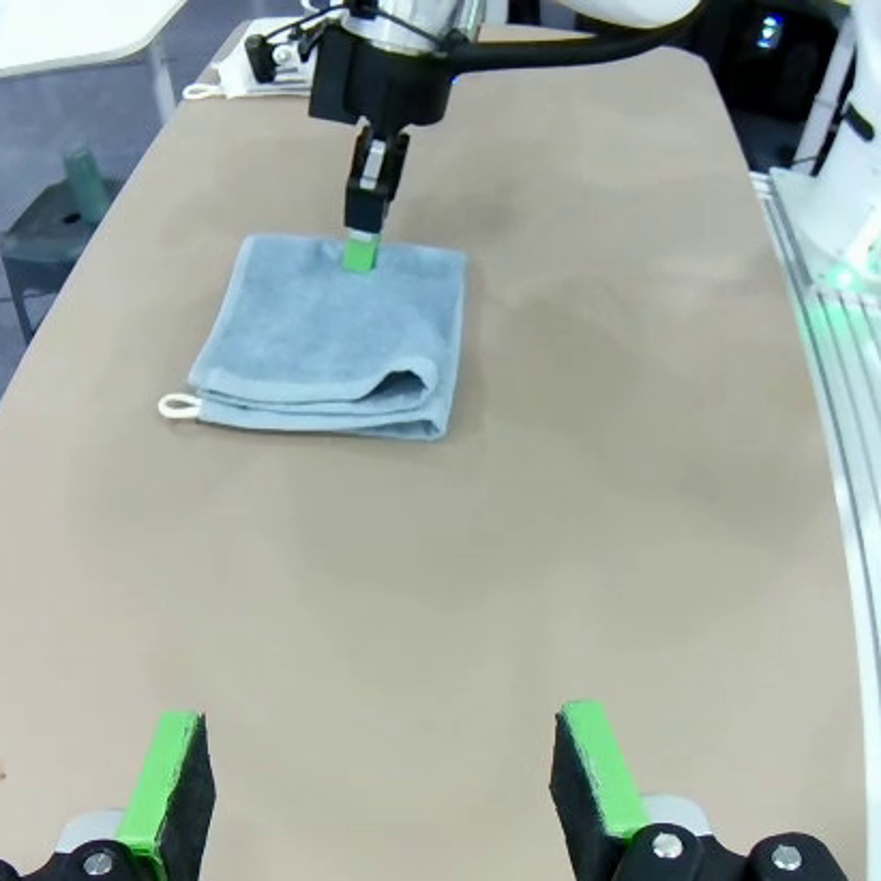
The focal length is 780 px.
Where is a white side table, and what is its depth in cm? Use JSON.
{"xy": [41, 35], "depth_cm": 91.9}
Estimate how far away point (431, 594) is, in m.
0.44
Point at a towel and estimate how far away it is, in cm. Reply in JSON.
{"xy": [333, 341], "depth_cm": 53.9}
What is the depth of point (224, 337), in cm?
54.6
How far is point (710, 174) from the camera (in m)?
0.66
